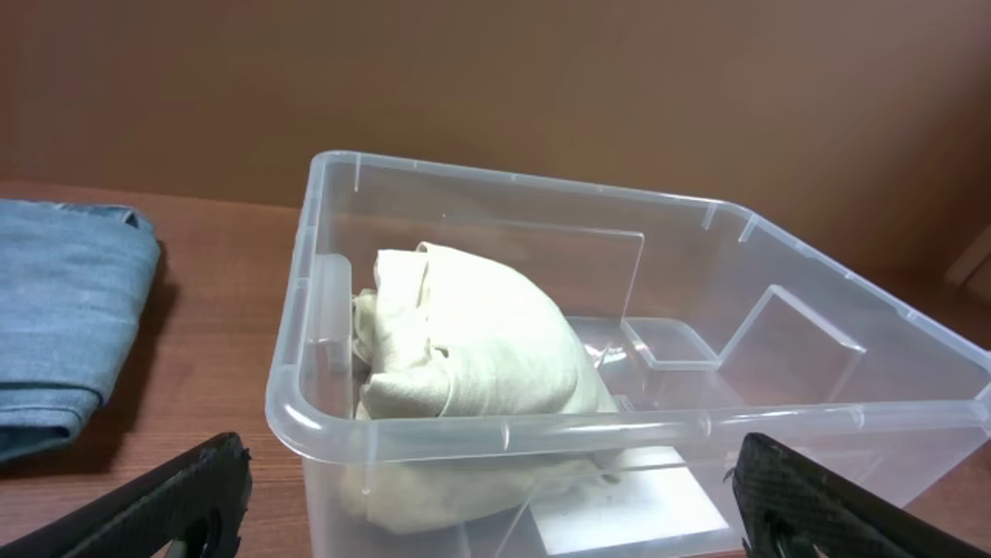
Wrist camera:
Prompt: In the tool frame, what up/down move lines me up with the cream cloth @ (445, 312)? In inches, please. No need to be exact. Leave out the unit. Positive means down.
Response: 3

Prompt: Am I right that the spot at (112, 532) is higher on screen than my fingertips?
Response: no

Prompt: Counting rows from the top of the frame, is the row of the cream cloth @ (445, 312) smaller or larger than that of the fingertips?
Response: smaller

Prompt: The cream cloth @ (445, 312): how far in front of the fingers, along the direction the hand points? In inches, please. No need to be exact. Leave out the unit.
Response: 8

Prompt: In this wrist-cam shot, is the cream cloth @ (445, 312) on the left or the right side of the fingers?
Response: left

